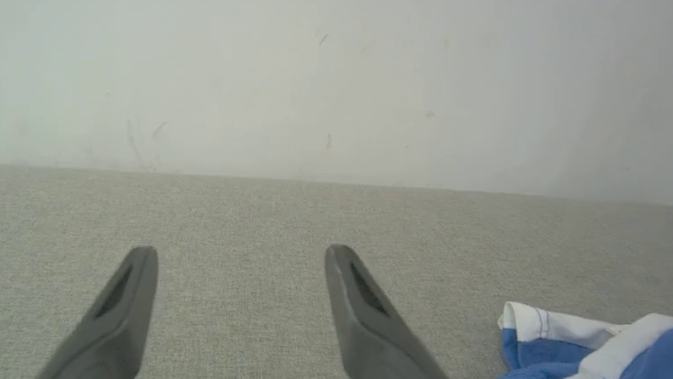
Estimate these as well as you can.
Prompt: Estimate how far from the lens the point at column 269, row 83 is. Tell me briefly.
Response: That's 55.2 cm.

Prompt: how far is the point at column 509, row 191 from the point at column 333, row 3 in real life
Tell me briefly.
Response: Just about 37.9 cm.

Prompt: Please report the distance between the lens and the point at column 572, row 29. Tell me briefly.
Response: Somewhere near 58.1 cm.

